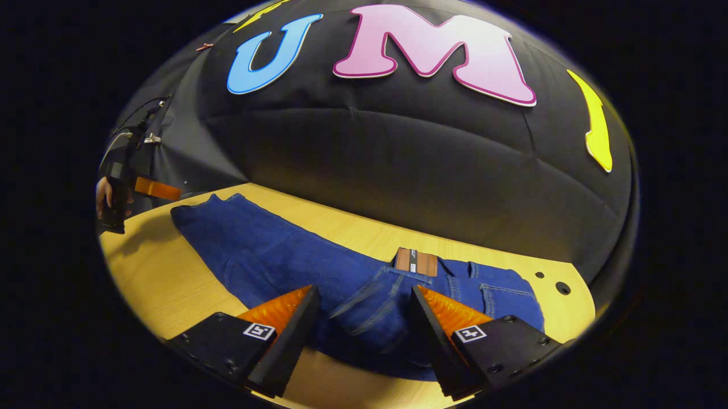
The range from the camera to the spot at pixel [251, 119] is 42 cm.
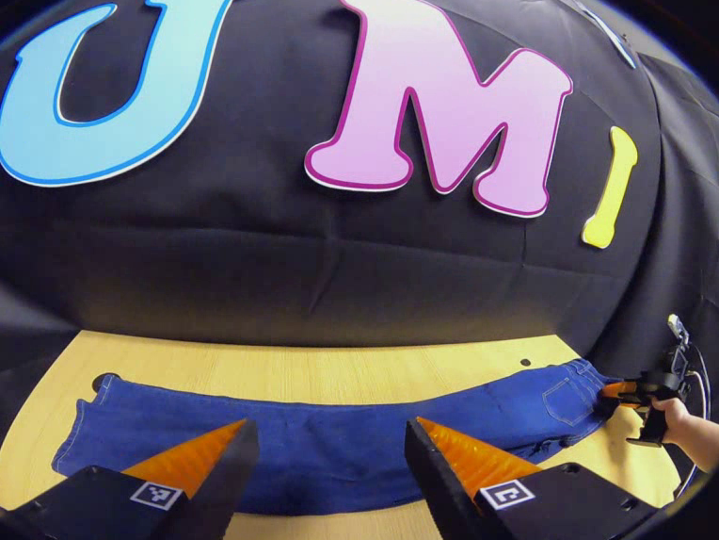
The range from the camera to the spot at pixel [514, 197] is 37 cm.
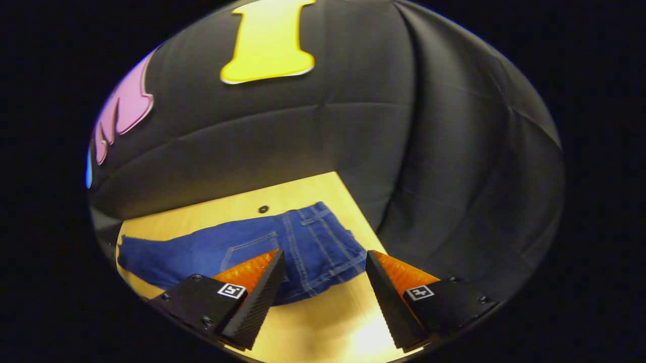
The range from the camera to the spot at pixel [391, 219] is 66 cm.
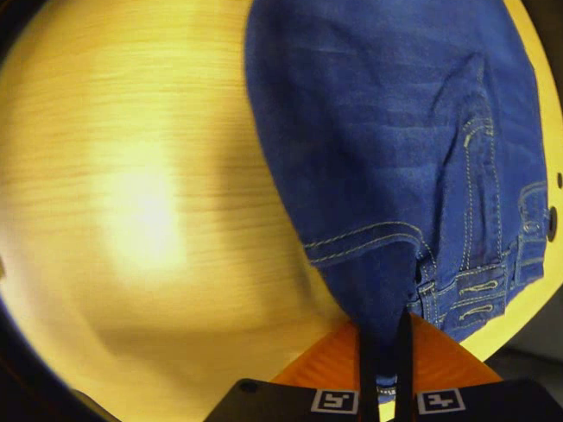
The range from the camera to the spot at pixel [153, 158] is 12 cm.
